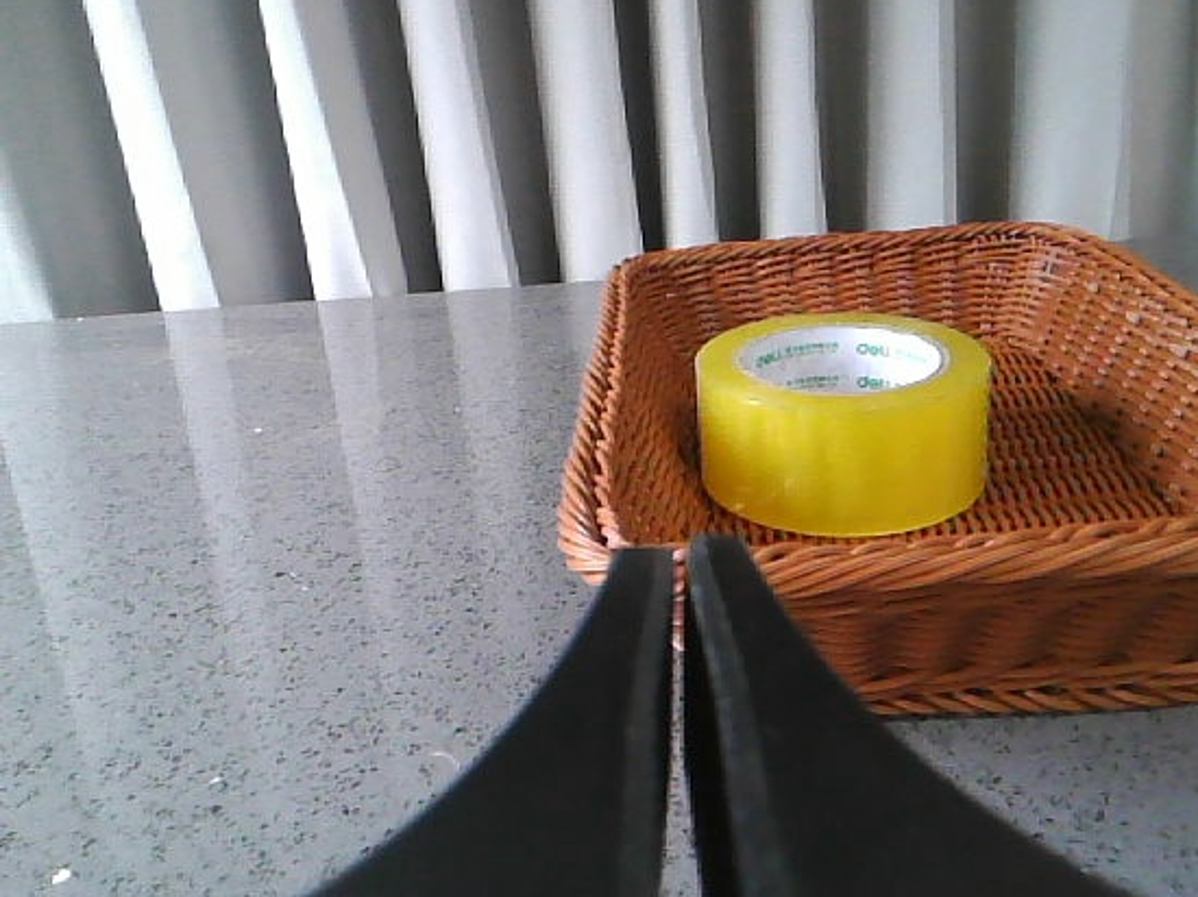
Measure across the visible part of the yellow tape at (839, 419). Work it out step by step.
True size ≈ 10.2 cm
Opposite edges: (700, 424), (985, 424)
Apparent size = 985 - 700 = 285 px
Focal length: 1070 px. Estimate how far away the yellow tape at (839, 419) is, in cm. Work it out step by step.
Distance = focal length · true size / apparent size = 1070 · 10.2 / 285 = 38.3 cm
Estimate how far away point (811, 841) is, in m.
0.062
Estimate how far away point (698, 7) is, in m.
0.727
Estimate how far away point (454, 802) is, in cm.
6.7
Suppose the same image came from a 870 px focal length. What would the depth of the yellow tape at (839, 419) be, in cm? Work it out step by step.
Distance = focal length · true size / apparent size = 870 · 10.2 / 285 = 31.1 cm
